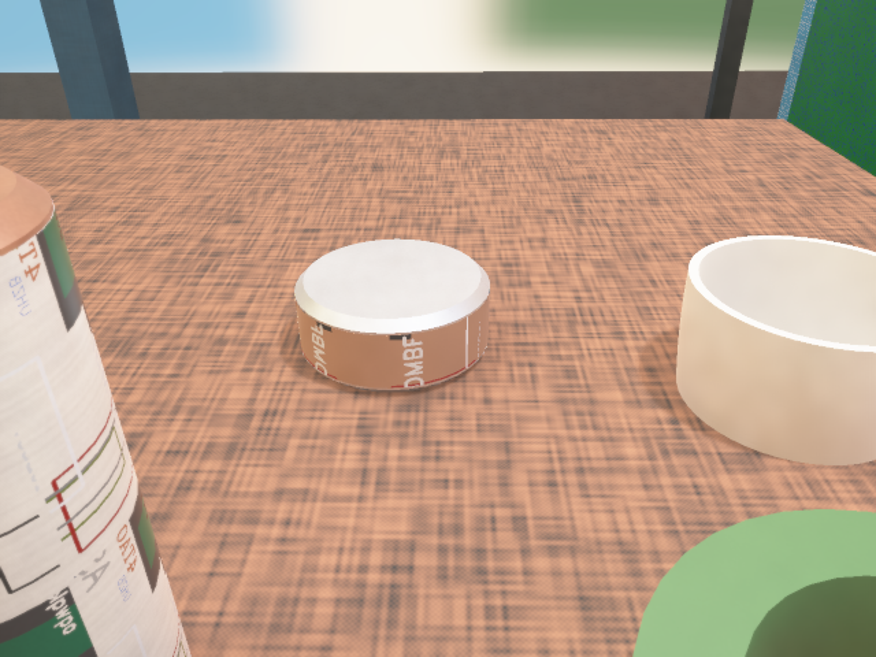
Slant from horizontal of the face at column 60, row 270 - 90°
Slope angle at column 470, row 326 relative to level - 90°
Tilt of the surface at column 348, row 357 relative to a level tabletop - 90°
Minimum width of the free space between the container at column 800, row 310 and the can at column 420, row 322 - 79 mm
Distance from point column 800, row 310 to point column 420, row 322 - 170 mm
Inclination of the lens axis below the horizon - 31°
